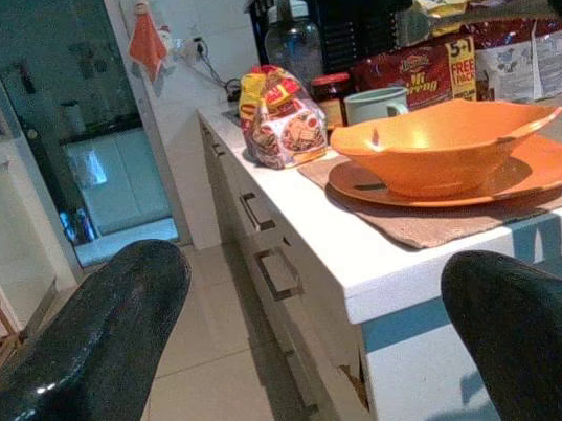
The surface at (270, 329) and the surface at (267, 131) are 38.5 inches apart.
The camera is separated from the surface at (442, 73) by 25.4 inches.
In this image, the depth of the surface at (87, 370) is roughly 2.3 inches.
